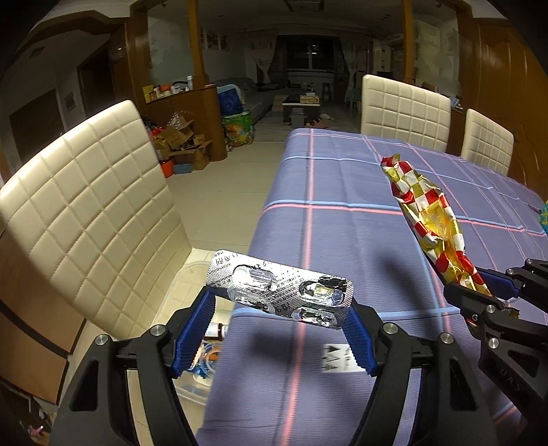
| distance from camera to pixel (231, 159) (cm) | 226.8 |
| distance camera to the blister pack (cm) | 10.0 |
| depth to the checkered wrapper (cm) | 14.7 |
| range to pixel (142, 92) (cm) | 169.1 |
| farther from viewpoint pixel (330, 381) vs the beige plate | no beige plate visible |
